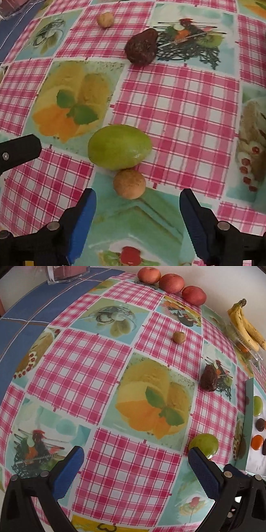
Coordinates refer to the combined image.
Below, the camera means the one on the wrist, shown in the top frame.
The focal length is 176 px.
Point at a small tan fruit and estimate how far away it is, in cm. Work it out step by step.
Location: (129, 183)
Edges: (113, 187), (145, 180)
Size in the image = √((145 - 113)² + (187 - 180)²) = 33 px
True size ≈ 2.7 cm
Distance = focal length · true size / size in the image = 176 · 2.7 / 33 = 14.4 cm
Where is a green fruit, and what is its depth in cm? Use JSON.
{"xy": [120, 147], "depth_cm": 13.5}
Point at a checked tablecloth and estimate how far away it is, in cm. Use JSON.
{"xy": [183, 111], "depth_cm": 16.2}
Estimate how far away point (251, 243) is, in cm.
6.3
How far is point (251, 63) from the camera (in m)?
0.156
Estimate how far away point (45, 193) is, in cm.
17.2
